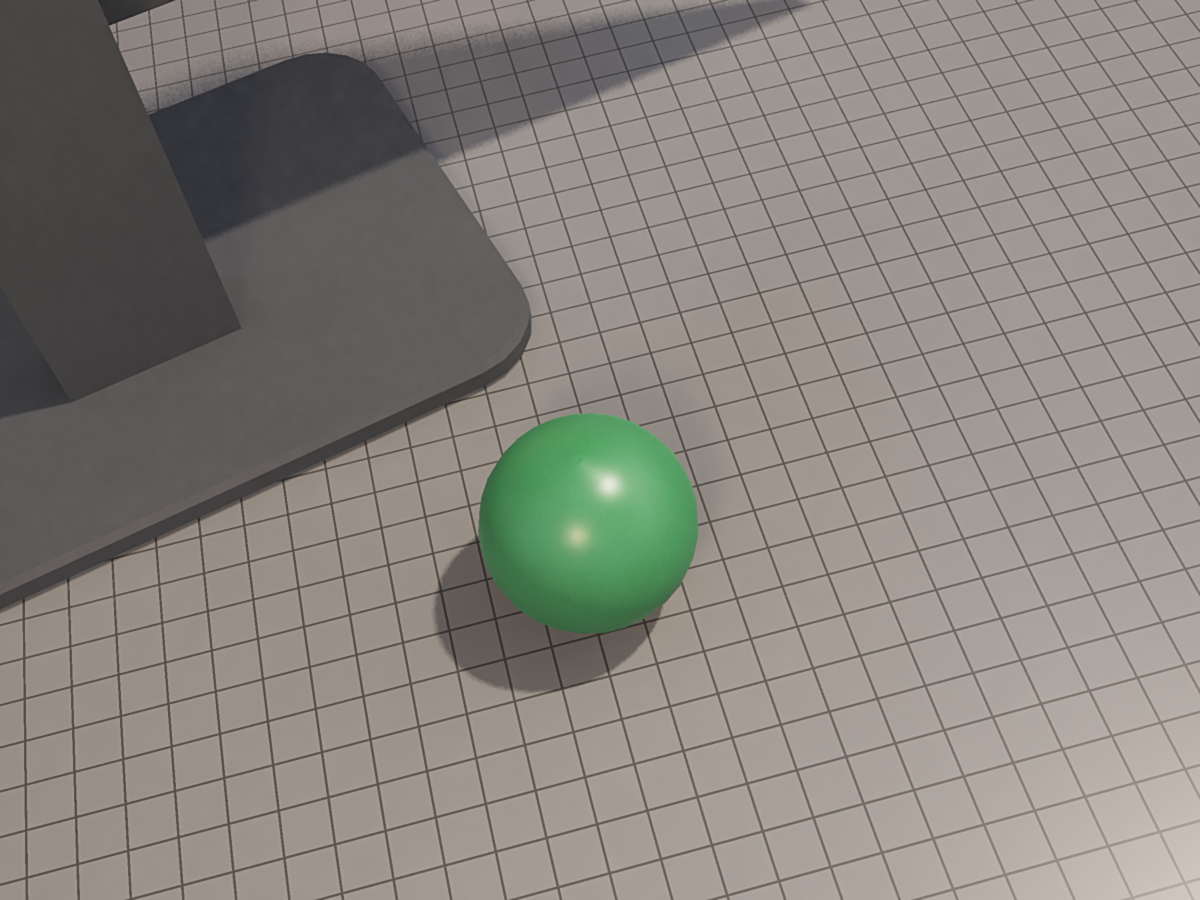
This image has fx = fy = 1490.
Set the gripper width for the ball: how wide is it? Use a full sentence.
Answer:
The span of the ball from edge to edge is 0.054 m.
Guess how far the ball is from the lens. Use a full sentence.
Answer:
The ball lies at roughly 0.356 m from the camera.
